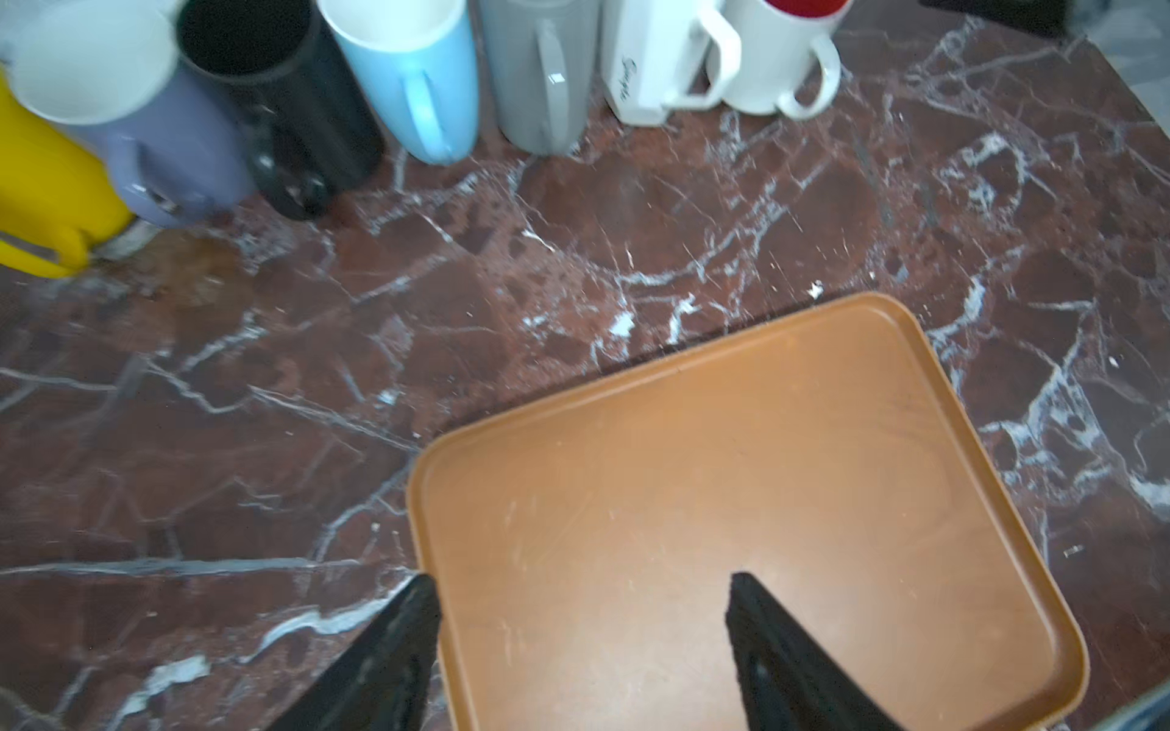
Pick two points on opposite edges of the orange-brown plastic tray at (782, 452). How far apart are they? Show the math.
True span ≈ 38.4 cm
Edges: (443, 669), (1005, 492)
Span in the image = √((1005 - 443)² + (669 - 492)²) = 589 px
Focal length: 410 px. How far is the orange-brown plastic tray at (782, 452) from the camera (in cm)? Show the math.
Distance = focal length · true span / span in the image = 410 · 38.4 / 589 = 26.7 cm
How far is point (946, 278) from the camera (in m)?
0.334
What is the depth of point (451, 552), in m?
0.259
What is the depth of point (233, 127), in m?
0.282
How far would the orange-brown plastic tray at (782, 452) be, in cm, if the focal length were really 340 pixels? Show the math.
Distance = focal length · true span / span in the image = 340 · 38.4 / 589 = 22.2 cm
